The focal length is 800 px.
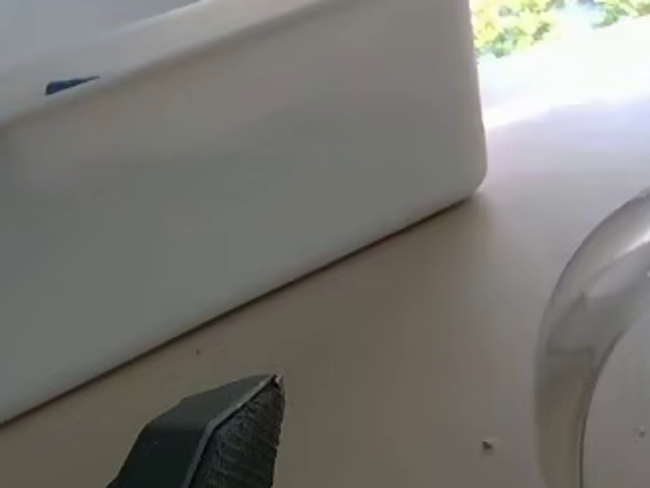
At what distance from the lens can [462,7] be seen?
246mm

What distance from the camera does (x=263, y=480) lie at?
98mm

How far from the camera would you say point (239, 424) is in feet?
0.277

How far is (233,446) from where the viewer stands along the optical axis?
0.082 m

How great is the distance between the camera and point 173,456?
74mm

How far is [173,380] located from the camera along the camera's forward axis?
0.242 meters

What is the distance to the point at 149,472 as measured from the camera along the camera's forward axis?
7.2 cm

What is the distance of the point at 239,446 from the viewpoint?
84mm
